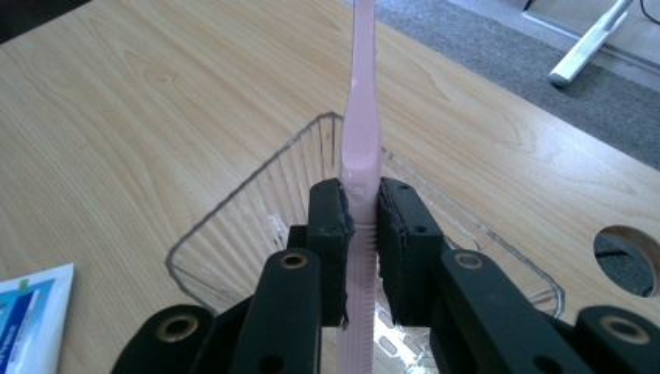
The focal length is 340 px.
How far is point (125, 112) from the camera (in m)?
0.297
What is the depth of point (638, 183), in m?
0.256
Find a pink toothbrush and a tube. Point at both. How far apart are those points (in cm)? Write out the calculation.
Pink toothbrush: at (361, 117), depth ≈ 10.2 cm
Tube: at (30, 310), depth ≈ 20.2 cm
Offset across the image ≈ 21.2 cm
Depth offset = 20.2 - 10.2 = 10.0 cm
Total distance = sqrt(offset across the image^2 + depth offset^2) = sqrt(21.2^2 + 10.0^2) = 23.4 cm
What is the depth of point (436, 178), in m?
0.261
